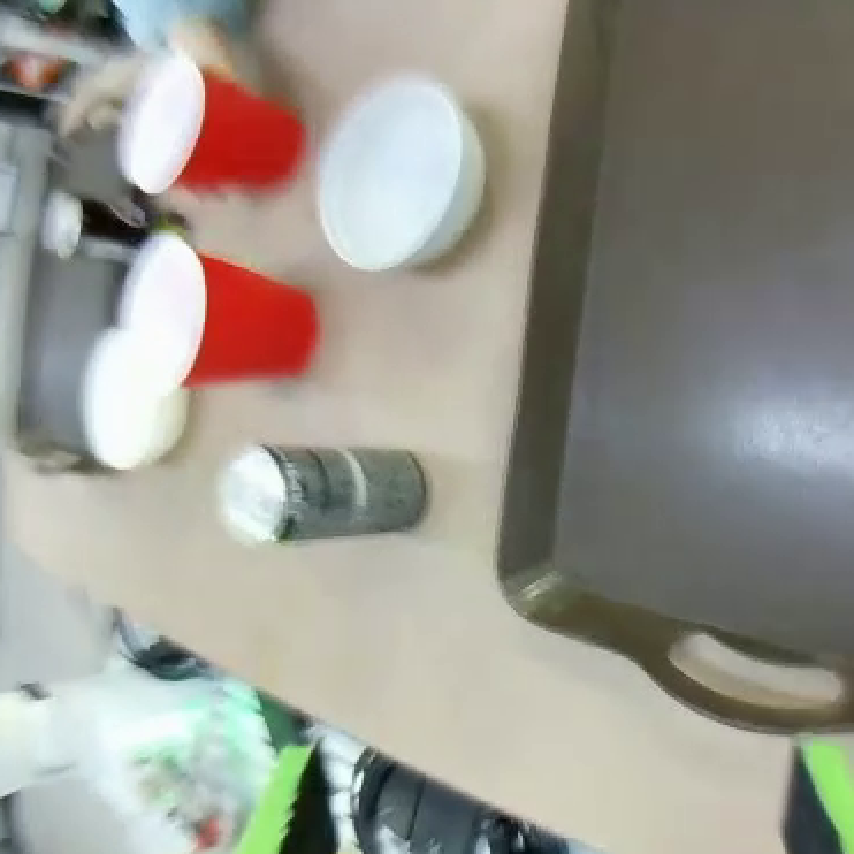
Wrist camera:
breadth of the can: 4.8 centimetres
